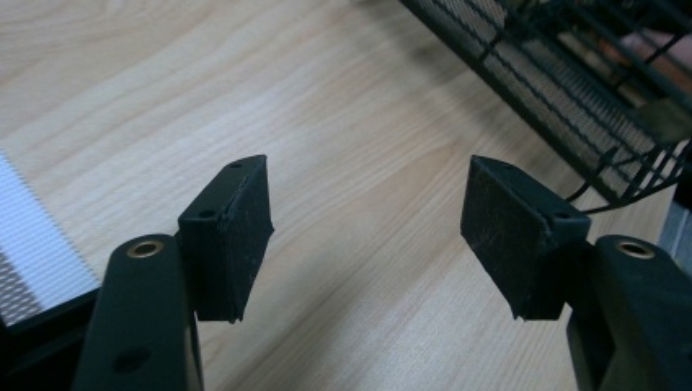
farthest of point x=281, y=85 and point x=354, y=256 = point x=281, y=85
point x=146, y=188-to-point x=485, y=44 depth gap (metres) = 0.04
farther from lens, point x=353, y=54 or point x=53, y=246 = point x=353, y=54
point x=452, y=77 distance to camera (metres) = 0.22
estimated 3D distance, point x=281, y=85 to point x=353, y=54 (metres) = 0.05
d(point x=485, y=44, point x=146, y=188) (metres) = 0.17
